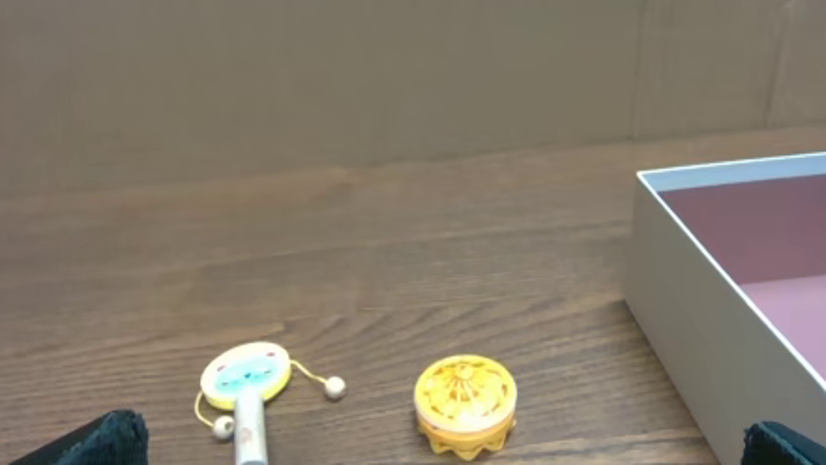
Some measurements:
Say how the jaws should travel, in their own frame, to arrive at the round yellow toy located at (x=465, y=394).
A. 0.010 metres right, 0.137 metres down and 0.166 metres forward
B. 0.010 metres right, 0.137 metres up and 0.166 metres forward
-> A
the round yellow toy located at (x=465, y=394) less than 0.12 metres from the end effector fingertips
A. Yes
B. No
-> B
